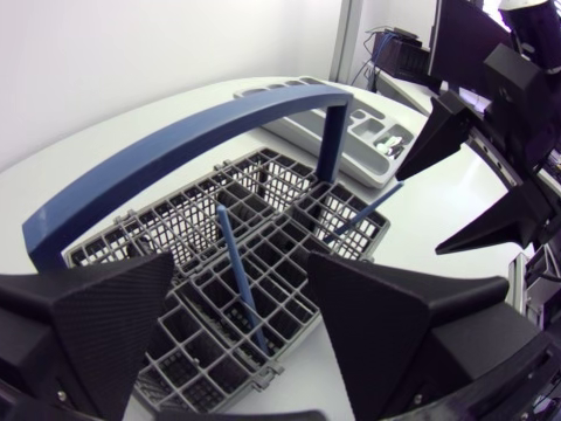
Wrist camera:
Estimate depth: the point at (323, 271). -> 91 millimeters
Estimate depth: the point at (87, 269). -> 57 millimeters
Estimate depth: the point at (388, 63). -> 1119 millimeters
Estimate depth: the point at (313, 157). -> 487 millimeters
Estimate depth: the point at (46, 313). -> 34 millimeters
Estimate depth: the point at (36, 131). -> 377 millimeters
